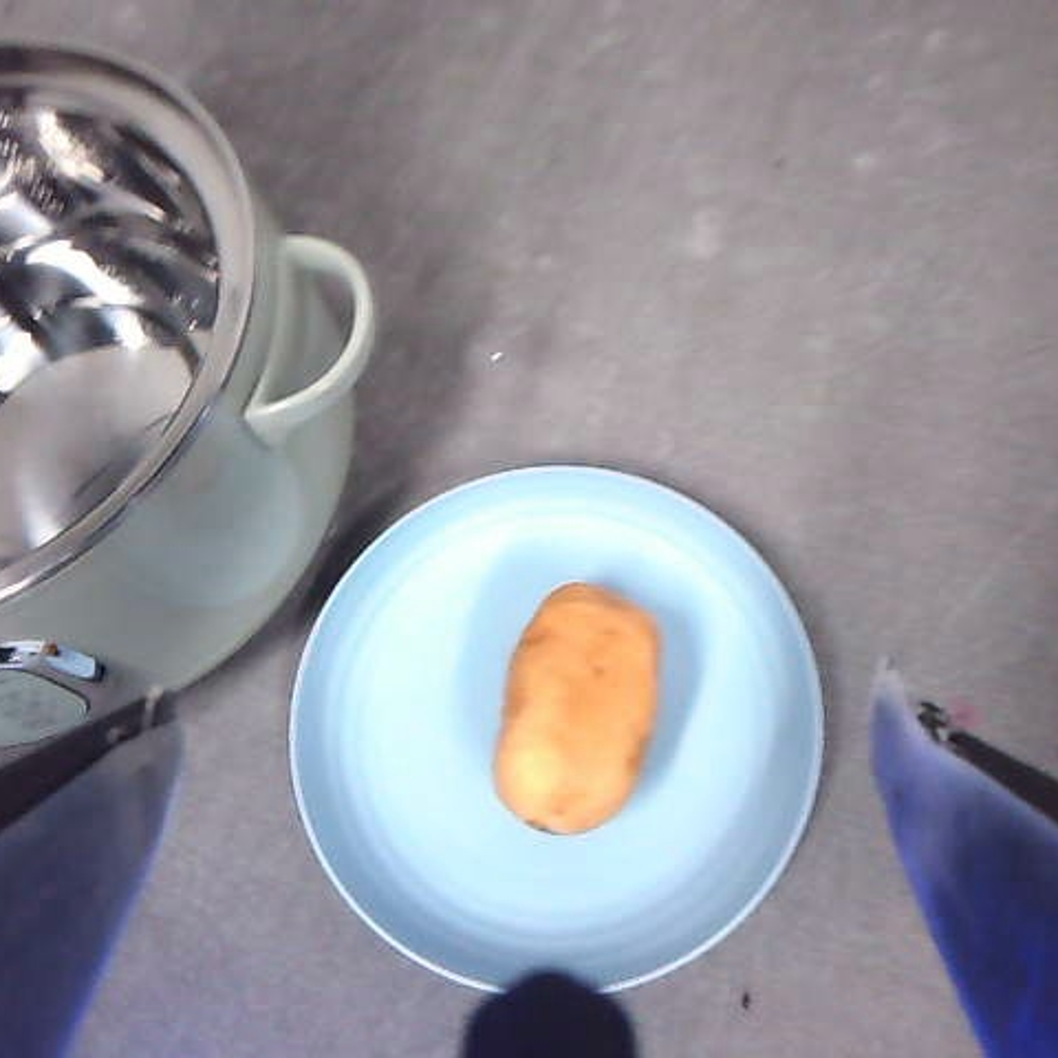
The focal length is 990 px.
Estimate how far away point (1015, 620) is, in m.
0.394
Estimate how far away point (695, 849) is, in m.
0.371
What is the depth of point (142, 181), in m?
0.386
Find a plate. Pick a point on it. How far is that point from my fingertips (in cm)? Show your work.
Where the fingertips would meet: pixel (532, 717), depth ≈ 13.4 cm
Plate: pixel (406, 728), depth ≈ 39.6 cm
Forward = object depth - fingertip depth = 39.6 - 13.4 = 26.2 cm
Right of the fingertips ≈ -5.0 cm
Down from the fingertips ≈ 5.5 cm
Straight-line distance = √(forward² + right² + down²) = √(26.2² + (-5.0)² + 5.5²) = 27.2 cm
